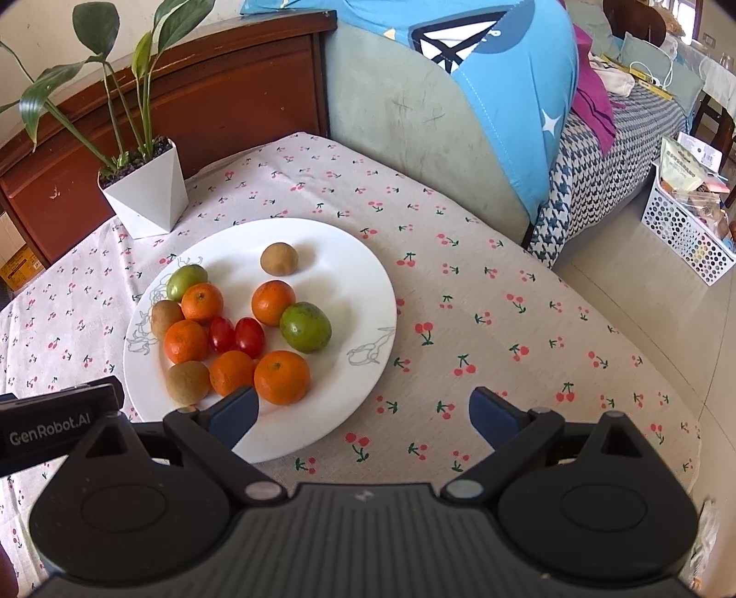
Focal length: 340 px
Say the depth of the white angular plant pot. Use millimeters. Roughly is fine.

278 mm

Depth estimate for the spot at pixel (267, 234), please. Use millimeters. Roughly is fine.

284 mm

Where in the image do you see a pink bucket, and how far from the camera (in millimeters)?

No pink bucket in view

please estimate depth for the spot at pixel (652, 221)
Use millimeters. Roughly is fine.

788 mm

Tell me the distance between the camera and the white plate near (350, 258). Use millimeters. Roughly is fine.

259 mm

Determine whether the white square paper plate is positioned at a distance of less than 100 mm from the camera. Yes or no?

Not in the image

